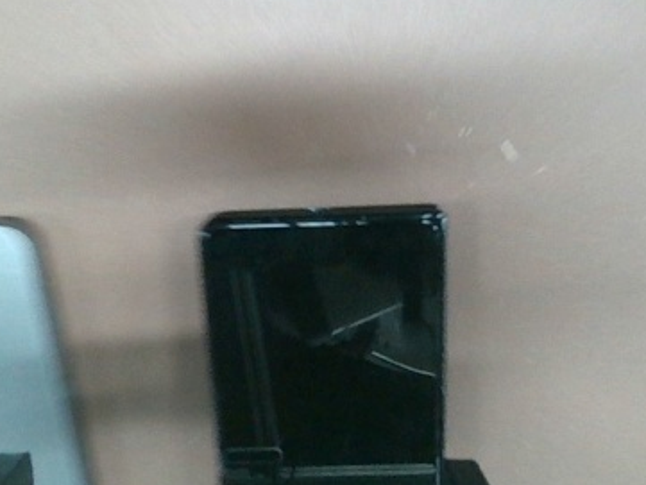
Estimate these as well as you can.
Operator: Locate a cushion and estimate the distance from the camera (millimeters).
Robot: Not visible.
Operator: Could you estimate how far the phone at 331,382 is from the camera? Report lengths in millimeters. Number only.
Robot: 199
